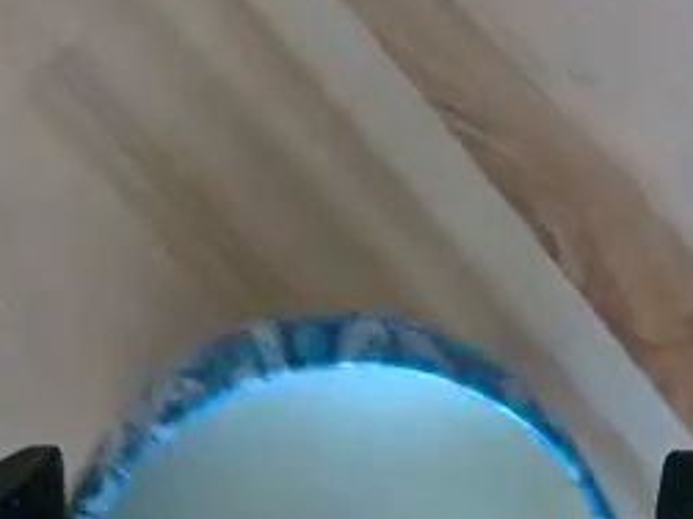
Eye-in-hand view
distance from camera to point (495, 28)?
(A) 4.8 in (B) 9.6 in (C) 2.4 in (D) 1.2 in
(A)

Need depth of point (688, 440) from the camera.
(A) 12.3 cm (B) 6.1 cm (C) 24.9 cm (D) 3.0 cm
(A)

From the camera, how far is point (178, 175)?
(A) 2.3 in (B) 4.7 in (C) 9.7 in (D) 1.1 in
(B)

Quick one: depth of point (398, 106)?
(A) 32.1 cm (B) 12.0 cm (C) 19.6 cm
(B)

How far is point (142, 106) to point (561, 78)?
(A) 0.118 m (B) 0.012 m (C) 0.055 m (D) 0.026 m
(C)

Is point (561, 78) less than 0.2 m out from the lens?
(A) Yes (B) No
(A)

